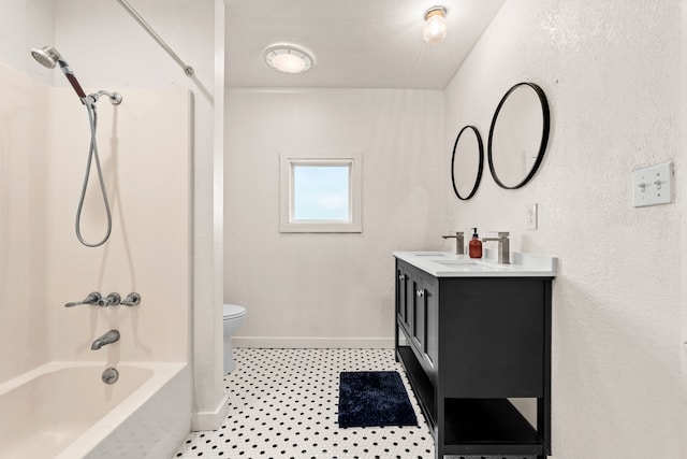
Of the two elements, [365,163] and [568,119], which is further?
[365,163]

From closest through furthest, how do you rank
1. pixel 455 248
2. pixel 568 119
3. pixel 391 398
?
1. pixel 568 119
2. pixel 391 398
3. pixel 455 248

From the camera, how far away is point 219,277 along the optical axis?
166 centimetres

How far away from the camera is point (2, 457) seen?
124cm

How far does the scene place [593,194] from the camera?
109cm

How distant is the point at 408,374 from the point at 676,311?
1.47 meters

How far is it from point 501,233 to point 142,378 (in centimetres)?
198

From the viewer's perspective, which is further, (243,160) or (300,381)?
(243,160)

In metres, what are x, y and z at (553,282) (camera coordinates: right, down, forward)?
(0.92, 0.23, 1.31)

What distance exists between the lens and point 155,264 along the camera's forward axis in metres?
1.57

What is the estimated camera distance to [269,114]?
8.74 feet

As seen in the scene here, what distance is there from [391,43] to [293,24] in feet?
2.16

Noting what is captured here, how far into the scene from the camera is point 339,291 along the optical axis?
8.82 ft

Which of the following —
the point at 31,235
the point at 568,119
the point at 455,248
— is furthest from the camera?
the point at 455,248

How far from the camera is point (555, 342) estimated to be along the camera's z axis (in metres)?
1.29

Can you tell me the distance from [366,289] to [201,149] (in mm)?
1743

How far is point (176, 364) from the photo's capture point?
60.0 inches

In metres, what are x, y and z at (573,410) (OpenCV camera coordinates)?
(0.91, 0.71, 1.18)

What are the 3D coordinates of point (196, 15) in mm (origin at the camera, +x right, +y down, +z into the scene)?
(-785, -1145, 1604)

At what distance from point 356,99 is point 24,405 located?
282 centimetres

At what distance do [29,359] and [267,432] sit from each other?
47.8 inches

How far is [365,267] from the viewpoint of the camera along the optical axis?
2.69m

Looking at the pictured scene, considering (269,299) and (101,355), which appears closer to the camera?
(101,355)
